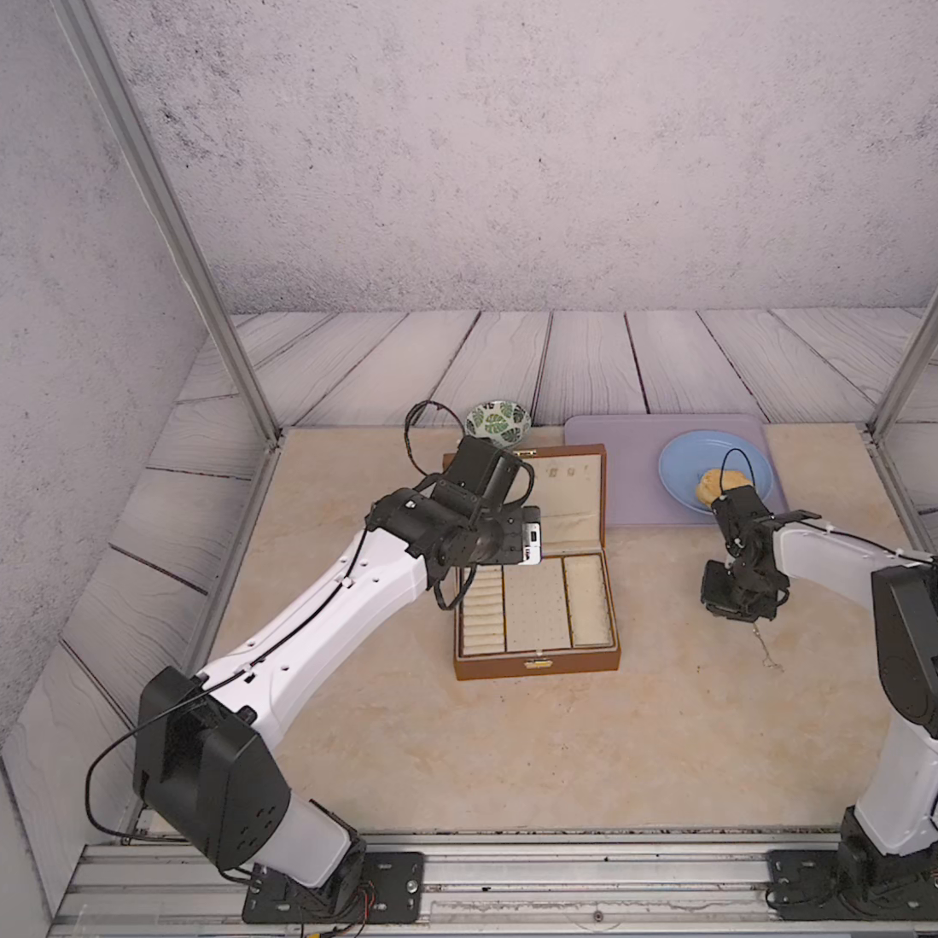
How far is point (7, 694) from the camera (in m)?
0.658
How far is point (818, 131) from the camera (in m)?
0.872
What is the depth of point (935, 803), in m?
0.592
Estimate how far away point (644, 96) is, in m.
0.837
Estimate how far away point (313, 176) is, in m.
0.912
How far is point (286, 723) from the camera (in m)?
0.457
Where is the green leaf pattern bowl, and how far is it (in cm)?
(503, 422), 121.7 cm
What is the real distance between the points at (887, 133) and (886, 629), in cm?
70.1
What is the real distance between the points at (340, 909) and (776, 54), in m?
1.103
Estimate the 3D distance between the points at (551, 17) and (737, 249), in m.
0.416
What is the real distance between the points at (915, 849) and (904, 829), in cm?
4.8
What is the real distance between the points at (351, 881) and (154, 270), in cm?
83.8
